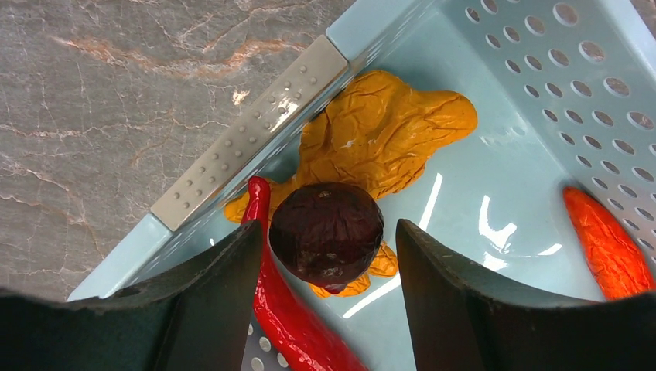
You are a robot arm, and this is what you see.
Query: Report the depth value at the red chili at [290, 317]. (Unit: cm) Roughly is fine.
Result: 18
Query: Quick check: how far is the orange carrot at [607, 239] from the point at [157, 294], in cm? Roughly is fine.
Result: 21
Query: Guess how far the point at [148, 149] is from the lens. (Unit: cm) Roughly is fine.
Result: 19
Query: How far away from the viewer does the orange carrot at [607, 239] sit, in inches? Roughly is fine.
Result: 7
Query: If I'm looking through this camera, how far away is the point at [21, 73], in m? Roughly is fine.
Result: 0.18
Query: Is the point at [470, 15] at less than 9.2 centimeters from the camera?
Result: No.
